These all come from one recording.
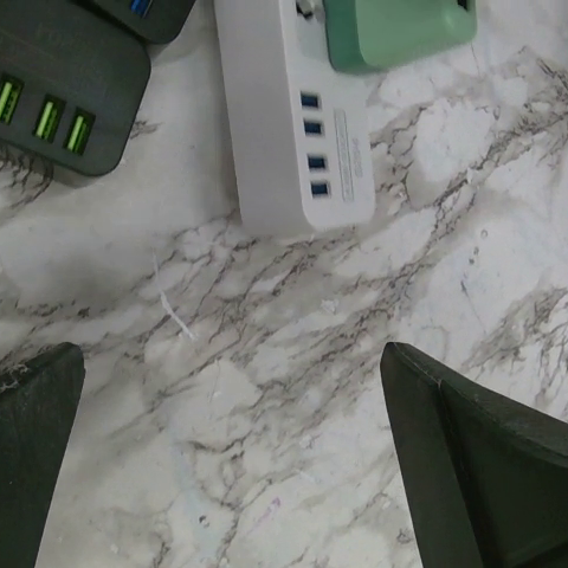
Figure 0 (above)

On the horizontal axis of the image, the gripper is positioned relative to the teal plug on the left.
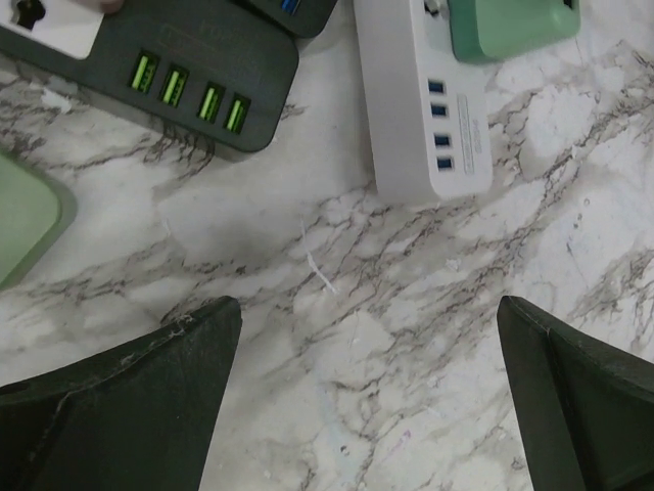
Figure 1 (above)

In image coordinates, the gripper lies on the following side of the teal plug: left.
